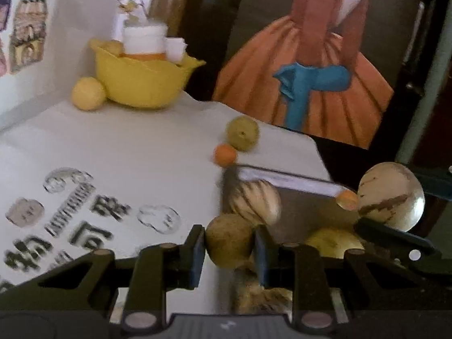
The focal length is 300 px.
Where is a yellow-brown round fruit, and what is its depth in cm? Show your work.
Location: (229, 241)
Edge pixels: (224, 268), (232, 214)
Apparent span = √((232 - 224)² + (268 - 214)²) = 55 px
True span ≈ 2.8 cm
Depth = focal length · true span / apparent span = 300 · 2.8 / 55 = 15.3 cm
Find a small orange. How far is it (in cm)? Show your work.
Location: (225, 155)
Edge pixels: (214, 149), (235, 163)
Apparent span = √((235 - 214)² + (163 - 149)²) = 25 px
True span ≈ 3.4 cm
Depth = focal length · true span / apparent span = 300 · 3.4 / 25 = 40.8 cm
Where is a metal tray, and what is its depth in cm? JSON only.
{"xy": [291, 181], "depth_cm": 41.4}
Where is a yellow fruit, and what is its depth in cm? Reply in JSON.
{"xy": [333, 242], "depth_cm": 23.6}
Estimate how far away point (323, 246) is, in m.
0.237
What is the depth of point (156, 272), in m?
0.084
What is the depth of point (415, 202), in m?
0.158
